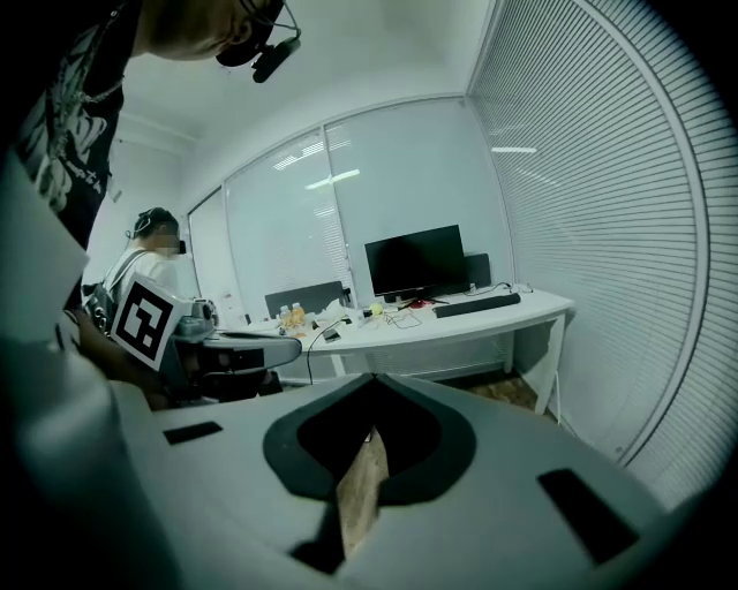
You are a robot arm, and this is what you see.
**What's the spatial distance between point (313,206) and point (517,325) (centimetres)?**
167.2 cm.

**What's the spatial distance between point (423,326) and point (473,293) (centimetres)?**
60.9 cm.

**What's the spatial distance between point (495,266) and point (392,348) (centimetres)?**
108.6 cm.

